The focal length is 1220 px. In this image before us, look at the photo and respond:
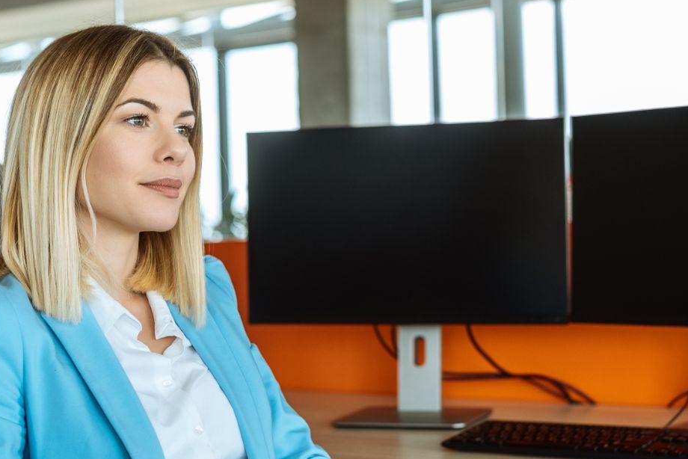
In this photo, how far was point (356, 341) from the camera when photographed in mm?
2765

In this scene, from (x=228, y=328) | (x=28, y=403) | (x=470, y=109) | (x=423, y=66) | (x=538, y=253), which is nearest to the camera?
(x=28, y=403)

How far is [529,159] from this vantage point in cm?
221

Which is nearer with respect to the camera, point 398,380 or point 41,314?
point 41,314

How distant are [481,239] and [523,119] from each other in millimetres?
235

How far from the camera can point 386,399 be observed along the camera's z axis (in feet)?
8.71

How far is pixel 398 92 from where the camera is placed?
368 centimetres

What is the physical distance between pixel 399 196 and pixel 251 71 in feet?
7.35

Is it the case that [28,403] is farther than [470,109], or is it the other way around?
[470,109]

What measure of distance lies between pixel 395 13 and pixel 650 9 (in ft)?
6.68

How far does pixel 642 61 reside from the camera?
5386 millimetres

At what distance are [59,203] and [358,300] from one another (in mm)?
909

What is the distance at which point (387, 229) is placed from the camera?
2.32m

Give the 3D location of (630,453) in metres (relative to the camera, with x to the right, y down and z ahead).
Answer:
(0.43, 0.34, 1.81)

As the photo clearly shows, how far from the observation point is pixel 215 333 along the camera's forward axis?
1.71 metres

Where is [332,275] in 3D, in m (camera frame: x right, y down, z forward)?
(-0.02, 0.09, 2.37)

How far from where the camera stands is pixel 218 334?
1.72 meters

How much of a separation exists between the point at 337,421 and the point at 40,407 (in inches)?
36.8

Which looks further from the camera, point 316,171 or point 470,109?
point 470,109

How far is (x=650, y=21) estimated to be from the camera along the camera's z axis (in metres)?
5.48

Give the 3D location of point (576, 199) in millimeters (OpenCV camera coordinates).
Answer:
(418, -54, 2166)

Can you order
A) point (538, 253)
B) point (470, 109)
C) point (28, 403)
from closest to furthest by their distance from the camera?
1. point (28, 403)
2. point (538, 253)
3. point (470, 109)

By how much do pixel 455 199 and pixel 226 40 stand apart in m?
2.53
